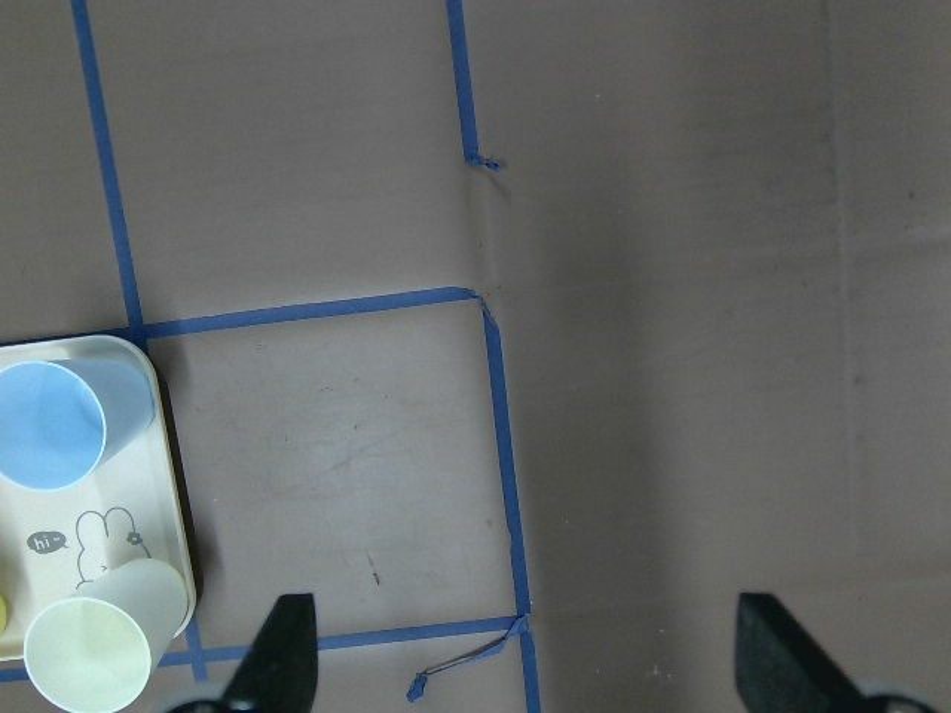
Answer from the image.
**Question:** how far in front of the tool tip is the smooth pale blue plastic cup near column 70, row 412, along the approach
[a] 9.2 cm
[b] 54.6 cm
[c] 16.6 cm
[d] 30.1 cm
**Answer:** [d]

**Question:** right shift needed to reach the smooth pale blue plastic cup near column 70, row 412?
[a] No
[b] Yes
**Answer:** [a]

